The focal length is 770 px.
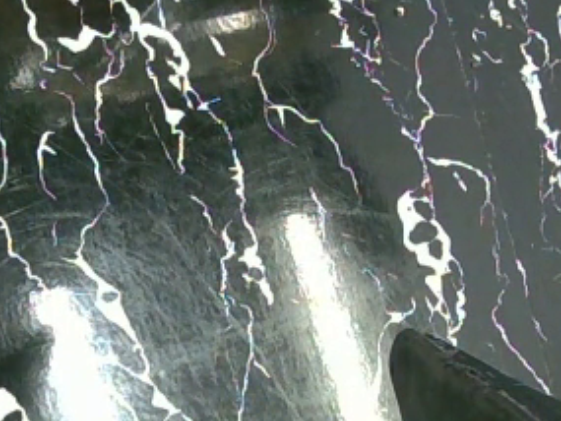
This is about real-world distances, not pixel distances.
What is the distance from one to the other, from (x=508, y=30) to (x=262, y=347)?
0.219 m

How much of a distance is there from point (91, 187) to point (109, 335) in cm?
6.1

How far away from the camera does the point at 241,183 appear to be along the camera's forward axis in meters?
0.341

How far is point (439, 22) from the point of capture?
0.405 metres

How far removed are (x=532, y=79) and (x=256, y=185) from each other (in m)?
0.176

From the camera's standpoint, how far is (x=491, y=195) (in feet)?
1.330

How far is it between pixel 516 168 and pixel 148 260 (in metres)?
0.206

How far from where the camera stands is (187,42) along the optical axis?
338 millimetres

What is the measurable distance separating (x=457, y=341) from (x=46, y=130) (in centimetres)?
22.0

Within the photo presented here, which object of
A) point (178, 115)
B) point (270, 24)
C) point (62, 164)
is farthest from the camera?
point (270, 24)

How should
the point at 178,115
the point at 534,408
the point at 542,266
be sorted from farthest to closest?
the point at 542,266
the point at 178,115
the point at 534,408

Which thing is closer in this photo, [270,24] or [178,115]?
[178,115]

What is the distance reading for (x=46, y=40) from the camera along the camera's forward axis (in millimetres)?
309

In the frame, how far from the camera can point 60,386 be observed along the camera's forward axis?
11.49 inches

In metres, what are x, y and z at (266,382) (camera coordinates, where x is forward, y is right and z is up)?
(0.334, -0.007, -0.075)

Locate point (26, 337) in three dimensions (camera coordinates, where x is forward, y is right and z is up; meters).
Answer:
(0.289, -0.099, -0.050)

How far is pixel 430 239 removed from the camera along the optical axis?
384mm

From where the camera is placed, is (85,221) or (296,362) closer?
(85,221)

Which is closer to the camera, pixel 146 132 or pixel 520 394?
pixel 520 394

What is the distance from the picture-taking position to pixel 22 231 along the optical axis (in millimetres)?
294

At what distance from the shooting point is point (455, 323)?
0.385 m

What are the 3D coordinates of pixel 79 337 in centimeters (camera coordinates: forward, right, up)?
(29.8, -8.0, -5.1)
